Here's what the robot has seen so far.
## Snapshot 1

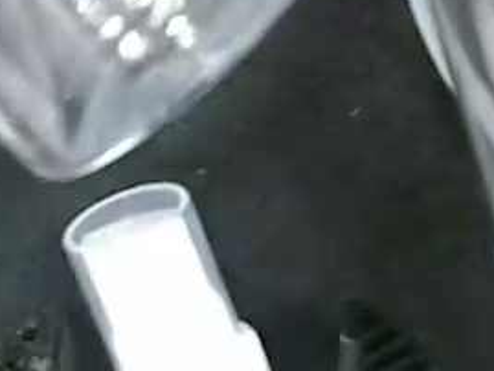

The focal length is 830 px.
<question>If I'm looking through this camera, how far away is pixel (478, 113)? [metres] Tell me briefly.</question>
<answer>It's 0.123 metres away.</answer>
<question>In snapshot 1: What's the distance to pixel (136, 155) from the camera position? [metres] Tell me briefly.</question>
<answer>Somewhere near 0.118 metres.</answer>
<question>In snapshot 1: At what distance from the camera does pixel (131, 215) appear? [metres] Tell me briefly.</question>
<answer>Its depth is about 0.116 metres.</answer>
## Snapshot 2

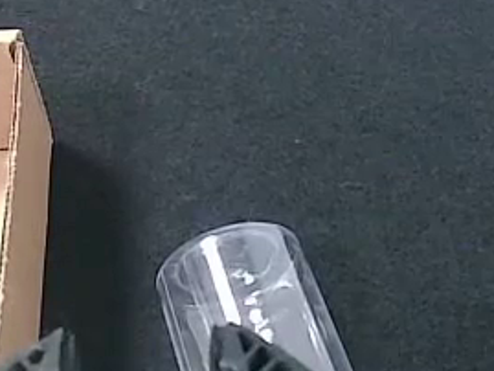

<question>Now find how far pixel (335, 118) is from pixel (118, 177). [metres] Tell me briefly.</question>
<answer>Estimated: 0.076 metres.</answer>
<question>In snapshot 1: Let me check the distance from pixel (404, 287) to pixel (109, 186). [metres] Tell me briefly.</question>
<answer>Approximately 0.050 metres.</answer>
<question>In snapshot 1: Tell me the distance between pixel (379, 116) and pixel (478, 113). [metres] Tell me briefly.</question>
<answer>Close to 0.014 metres.</answer>
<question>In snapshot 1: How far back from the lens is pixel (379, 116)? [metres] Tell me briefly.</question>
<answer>Estimated at 0.123 metres.</answer>
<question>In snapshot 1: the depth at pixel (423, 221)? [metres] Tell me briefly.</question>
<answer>Maybe 0.130 metres.</answer>
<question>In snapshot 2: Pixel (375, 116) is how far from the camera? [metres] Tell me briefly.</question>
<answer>Somewhere near 0.288 metres.</answer>
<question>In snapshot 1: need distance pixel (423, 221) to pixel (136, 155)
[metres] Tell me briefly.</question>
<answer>My estimate is 0.045 metres.</answer>
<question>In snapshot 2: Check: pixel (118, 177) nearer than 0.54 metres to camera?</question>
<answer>yes</answer>
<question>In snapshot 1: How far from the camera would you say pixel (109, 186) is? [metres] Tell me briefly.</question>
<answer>I'd say 0.119 metres.</answer>
